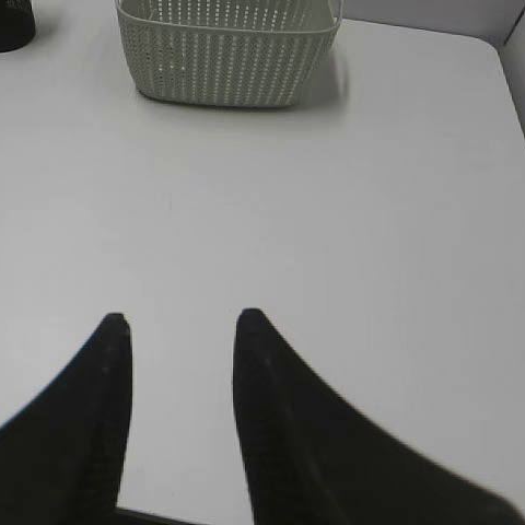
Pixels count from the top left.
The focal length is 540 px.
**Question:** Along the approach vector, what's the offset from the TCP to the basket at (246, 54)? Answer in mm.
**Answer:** about 408 mm

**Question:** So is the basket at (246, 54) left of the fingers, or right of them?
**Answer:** right

